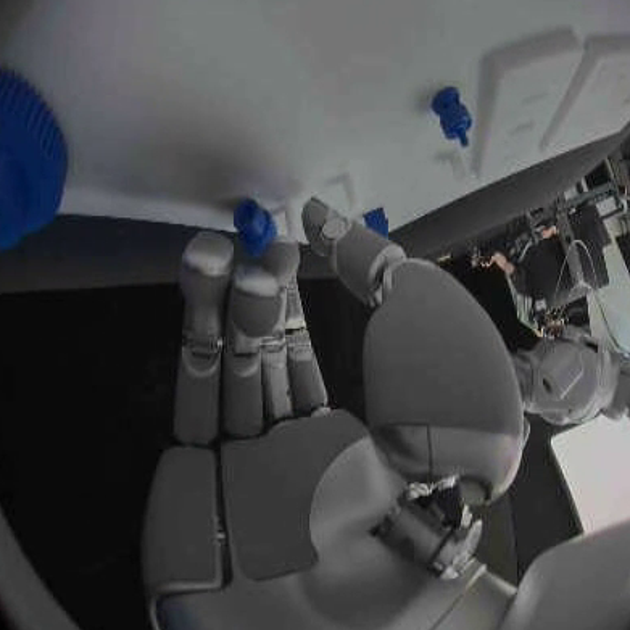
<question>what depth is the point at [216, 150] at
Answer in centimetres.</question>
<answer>7.2 cm</answer>
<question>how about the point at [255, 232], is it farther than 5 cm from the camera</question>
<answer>Yes</answer>
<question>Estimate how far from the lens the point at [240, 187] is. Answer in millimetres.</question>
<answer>100 mm</answer>
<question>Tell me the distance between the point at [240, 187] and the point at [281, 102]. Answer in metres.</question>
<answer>0.047 m</answer>
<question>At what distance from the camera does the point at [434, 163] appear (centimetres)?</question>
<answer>11.9 cm</answer>
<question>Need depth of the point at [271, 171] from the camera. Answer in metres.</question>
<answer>0.096 m</answer>
